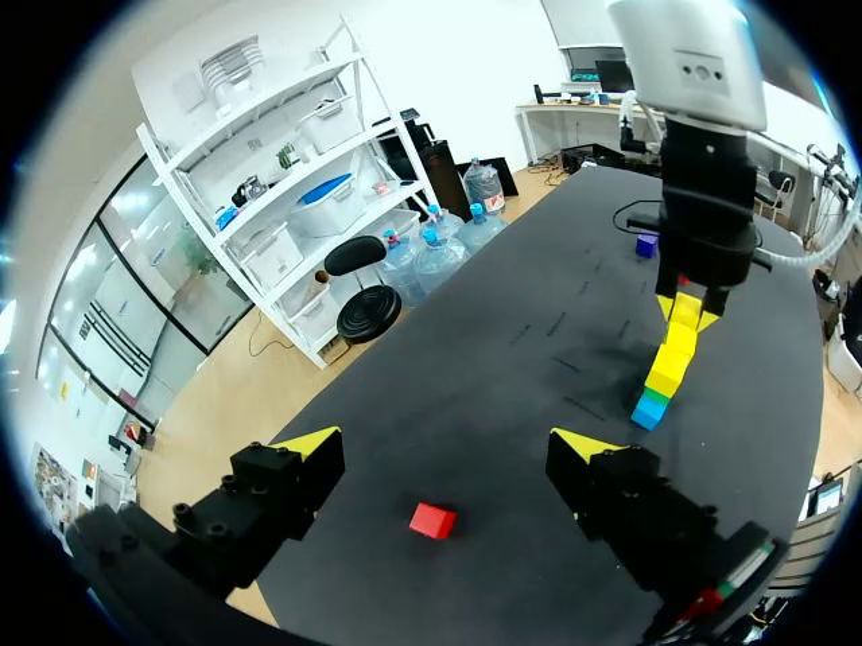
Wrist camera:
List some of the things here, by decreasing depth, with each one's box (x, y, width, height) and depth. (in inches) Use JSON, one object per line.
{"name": "large water bottle", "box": [463, 157, 42, 57], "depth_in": 74.4}
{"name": "white plastic bin", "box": [286, 284, 53, 62], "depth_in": 57.3}
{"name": "white storage shelf", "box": [264, 182, 159, 124], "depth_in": 56.8}
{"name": "large water bottle", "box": [422, 205, 41, 36], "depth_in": 55.1}
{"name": "large water bottle", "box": [380, 230, 44, 77], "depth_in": 54.2}
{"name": "large water bottle", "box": [457, 203, 49, 51], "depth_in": 51.2}
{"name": "large water bottle", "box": [415, 229, 54, 64], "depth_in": 49.4}
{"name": "white plastic bin", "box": [290, 175, 75, 63], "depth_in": 49.4}
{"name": "black stool", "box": [325, 236, 76, 109], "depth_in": 47.1}
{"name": "white plastic bin", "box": [241, 223, 62, 68], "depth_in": 45.6}
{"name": "white storage shelf", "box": [214, 121, 179, 124], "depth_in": 43.9}
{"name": "white plastic bin", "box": [299, 94, 63, 59], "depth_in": 40.7}
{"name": "purple cube", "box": [636, 234, 23, 24], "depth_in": 14.0}
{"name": "red cube", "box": [409, 503, 48, 37], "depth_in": 8.7}
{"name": "yellow cube", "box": [665, 322, 33, 35], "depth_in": 7.4}
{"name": "yellow cube", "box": [645, 345, 46, 53], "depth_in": 7.0}

